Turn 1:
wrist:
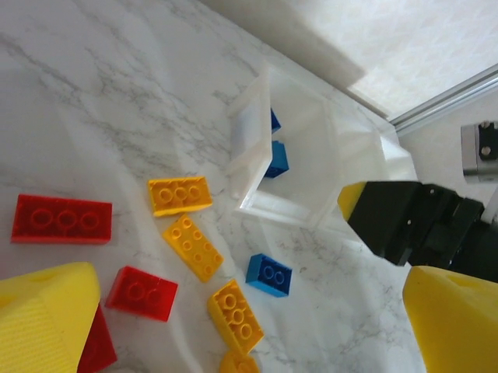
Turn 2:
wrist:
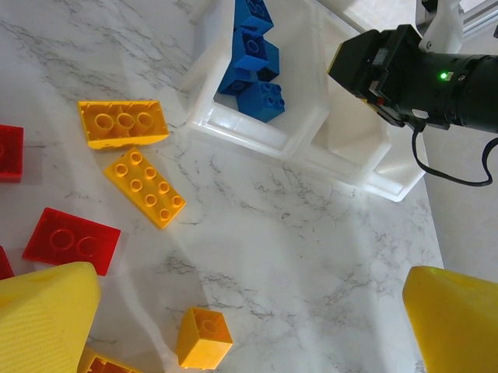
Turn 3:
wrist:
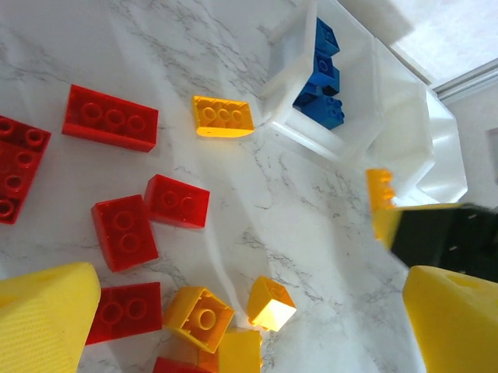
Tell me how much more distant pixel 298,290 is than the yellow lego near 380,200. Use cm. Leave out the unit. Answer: 4.9
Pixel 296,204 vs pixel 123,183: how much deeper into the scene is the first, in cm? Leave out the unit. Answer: 10.9
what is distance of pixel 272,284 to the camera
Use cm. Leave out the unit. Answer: 28.1
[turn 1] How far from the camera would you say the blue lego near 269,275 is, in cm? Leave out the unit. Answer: 33.2
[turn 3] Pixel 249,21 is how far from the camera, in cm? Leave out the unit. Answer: 38.2
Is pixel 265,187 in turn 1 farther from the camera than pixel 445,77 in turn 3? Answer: Nope
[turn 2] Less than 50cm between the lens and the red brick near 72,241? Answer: Yep
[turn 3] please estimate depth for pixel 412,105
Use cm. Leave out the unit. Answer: 45.7
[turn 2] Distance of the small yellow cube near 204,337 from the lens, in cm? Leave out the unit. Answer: 22.0
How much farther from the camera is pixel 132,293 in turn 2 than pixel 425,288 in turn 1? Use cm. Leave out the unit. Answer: 13.7
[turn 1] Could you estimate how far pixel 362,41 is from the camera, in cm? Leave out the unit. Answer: 58.3
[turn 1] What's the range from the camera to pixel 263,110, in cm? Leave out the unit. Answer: 33.0
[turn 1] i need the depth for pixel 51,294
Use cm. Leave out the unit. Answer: 7.1
